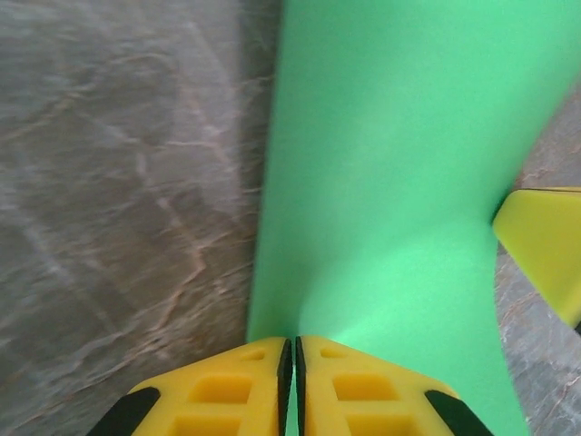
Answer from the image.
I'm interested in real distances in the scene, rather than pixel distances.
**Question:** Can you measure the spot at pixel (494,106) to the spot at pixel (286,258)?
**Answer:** 2.9 inches

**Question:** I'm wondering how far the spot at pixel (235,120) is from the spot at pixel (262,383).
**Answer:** 2.0 inches

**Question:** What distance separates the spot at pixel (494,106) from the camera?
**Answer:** 4.0 inches

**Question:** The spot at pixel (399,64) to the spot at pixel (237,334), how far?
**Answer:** 2.9 inches

